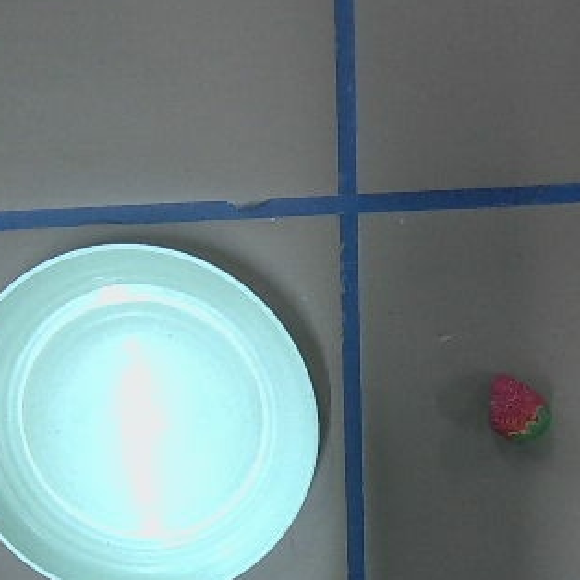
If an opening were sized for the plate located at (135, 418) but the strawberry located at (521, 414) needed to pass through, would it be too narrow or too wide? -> Too wide.
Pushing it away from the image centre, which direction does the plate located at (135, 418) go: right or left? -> Left.
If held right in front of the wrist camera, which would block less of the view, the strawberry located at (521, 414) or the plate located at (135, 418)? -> The strawberry.
